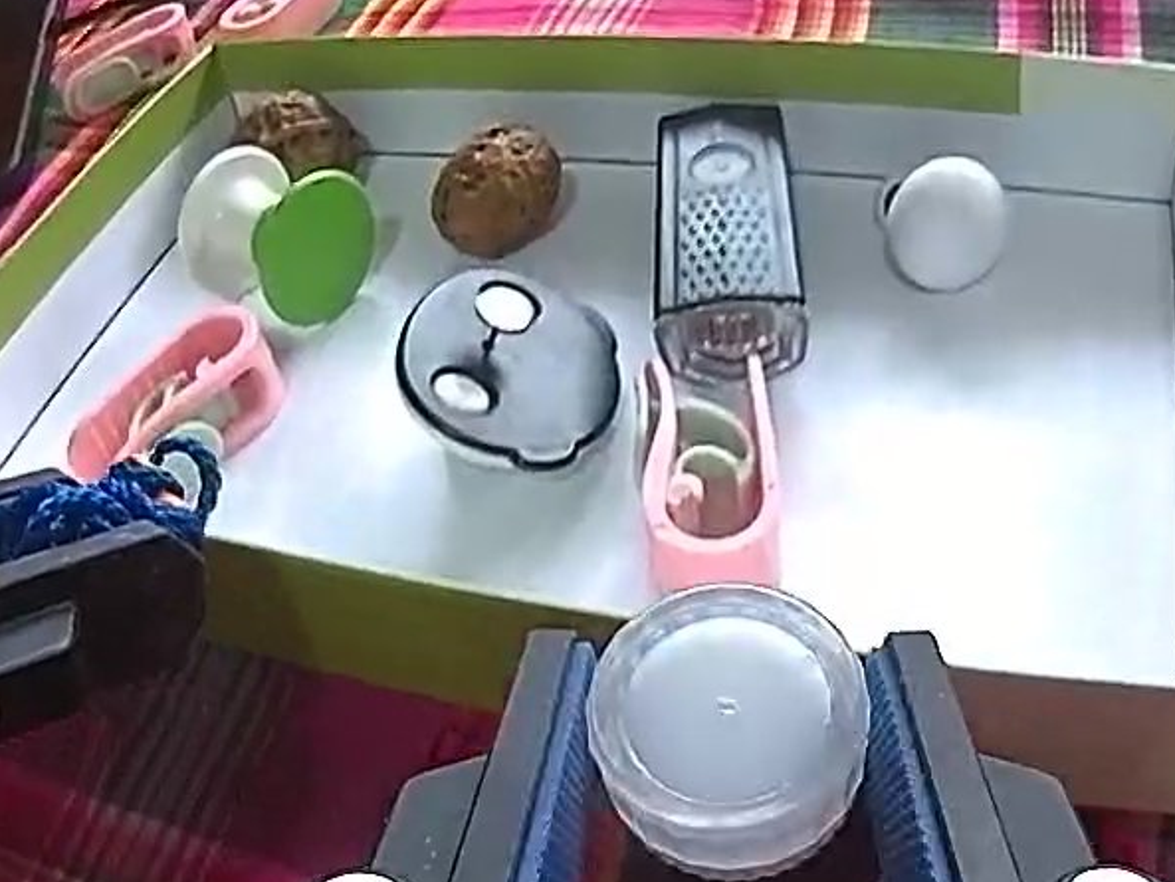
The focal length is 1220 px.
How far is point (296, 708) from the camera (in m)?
0.188
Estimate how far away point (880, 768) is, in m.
0.104
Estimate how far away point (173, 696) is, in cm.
19.2
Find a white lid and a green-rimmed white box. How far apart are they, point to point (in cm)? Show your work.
White lid: pixel (730, 726), depth: about 11.3 cm
Green-rimmed white box: pixel (1126, 744), depth: about 14.5 cm
Difference in the image plane: about 5.3 cm
Depth difference = 14.5 - 11.3 = 3.2 cm
Straight-line distance = sqrt(difference in the image plane^2 + depth difference^2) = sqrt(5.3^2 + 3.2^2) = 6.2 cm
